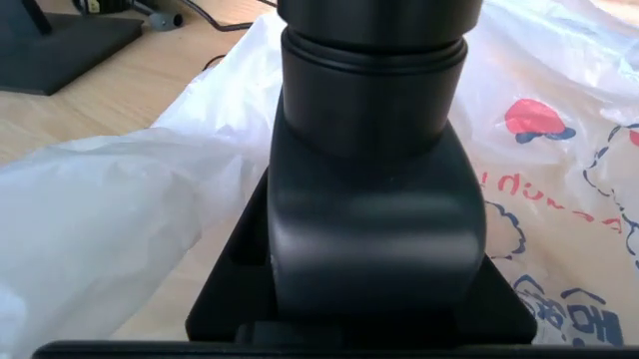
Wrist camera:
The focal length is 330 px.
Input: depth of the spot at pixel (525, 259)
(in cm)
Output: 19.6
Input: For this image, determine the depth of the pale pack at (569, 229). (in cm)
Output: 17.1
Input: From this vantage point, how far off is the spot at pixel (562, 260) (cm)?
Output: 17.6
